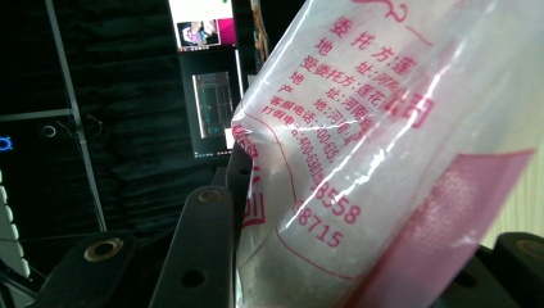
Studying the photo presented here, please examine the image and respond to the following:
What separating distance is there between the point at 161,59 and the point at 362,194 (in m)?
2.34

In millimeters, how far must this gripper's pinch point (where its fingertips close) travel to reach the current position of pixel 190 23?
2078

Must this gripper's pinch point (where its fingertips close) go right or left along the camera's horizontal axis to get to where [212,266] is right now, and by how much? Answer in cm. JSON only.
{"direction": "left", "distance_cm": 2.2}

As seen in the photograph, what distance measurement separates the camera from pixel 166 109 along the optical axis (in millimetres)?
2178

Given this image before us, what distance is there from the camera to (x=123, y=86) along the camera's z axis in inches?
84.18

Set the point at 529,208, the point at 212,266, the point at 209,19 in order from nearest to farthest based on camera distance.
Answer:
the point at 212,266
the point at 529,208
the point at 209,19

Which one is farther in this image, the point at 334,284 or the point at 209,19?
the point at 209,19

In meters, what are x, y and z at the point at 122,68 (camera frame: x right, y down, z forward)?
(-1.143, -0.654, 2.116)

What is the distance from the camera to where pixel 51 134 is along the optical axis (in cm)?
213.5

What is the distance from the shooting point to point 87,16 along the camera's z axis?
2.04 meters

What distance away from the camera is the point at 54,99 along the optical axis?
2.10 metres

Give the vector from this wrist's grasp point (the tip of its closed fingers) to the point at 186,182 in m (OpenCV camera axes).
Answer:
(-0.714, 0.234, 2.185)

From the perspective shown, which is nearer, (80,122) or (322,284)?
(322,284)

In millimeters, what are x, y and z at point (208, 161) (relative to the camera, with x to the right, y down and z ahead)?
(-462, 50, 2027)

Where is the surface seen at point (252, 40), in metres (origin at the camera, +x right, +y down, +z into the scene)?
(-0.137, -0.777, 1.898)

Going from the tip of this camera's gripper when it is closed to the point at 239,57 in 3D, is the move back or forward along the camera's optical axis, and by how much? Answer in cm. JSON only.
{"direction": "forward", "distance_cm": 179.8}

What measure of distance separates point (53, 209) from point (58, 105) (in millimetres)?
838

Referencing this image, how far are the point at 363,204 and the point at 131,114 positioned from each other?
2412 millimetres

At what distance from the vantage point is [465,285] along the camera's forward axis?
58 mm

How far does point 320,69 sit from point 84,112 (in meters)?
2.53

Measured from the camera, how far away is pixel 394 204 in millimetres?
64

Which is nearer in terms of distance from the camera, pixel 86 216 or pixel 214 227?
pixel 214 227

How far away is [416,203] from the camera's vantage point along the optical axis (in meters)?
0.06

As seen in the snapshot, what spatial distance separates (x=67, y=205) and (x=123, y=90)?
105.0 cm

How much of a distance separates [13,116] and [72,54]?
0.65 meters

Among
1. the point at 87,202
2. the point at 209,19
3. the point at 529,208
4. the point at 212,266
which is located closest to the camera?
the point at 212,266

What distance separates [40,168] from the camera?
2.17 meters
